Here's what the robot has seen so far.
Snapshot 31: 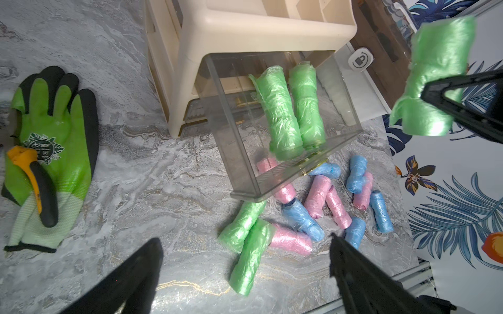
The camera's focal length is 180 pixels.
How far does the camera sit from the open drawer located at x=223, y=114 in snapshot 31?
15 cm
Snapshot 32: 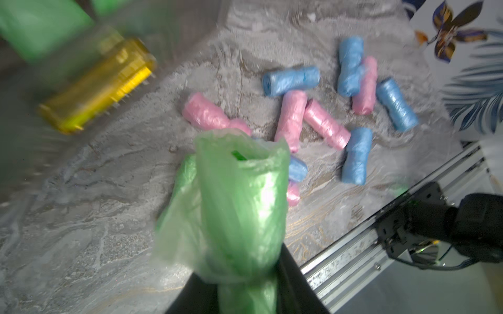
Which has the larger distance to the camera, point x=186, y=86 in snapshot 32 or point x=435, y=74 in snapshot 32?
point x=435, y=74 in snapshot 32
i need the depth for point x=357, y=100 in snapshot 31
52 cm
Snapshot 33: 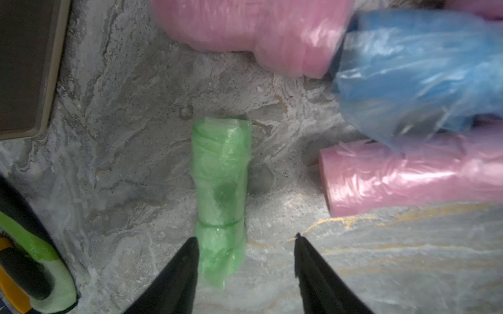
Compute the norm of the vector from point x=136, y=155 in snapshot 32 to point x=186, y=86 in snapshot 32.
12 cm
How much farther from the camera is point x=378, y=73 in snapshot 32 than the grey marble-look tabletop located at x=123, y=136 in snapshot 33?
22 cm
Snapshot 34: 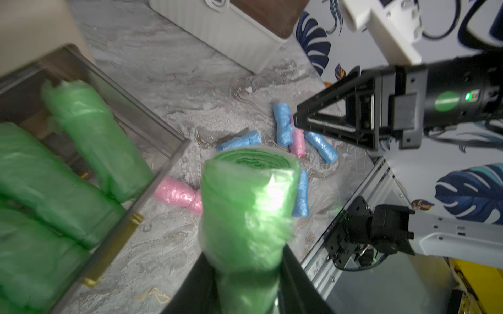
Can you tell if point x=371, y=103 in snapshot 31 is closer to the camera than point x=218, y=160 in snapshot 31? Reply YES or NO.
NO
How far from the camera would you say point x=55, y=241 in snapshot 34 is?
12 cm
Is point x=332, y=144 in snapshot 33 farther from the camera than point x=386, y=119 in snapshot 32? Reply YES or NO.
NO
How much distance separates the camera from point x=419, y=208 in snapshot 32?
32 cm
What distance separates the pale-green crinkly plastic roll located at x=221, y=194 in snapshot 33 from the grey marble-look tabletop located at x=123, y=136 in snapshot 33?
12 cm
